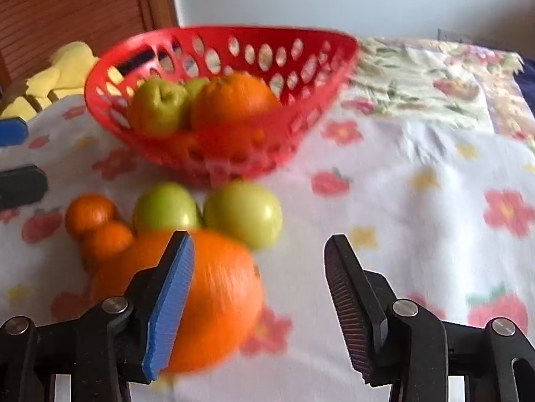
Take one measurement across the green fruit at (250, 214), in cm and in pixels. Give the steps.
Actual span ~ 5.2 cm
Edges: (211, 194), (280, 230)
Span in pixels = sqrt((280 - 211)**2 + (230 - 194)**2) = 78 px
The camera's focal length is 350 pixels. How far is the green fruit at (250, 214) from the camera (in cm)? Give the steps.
Depth = focal length * actual span / span in pixels = 350 * 5.2 / 78 = 23.3 cm
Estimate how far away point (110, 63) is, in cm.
31.9
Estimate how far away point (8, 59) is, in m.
0.758
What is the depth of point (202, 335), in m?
0.135
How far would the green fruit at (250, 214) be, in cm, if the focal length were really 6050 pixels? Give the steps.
Depth = focal length * actual span / span in pixels = 6050 * 5.2 / 78 = 403.3 cm
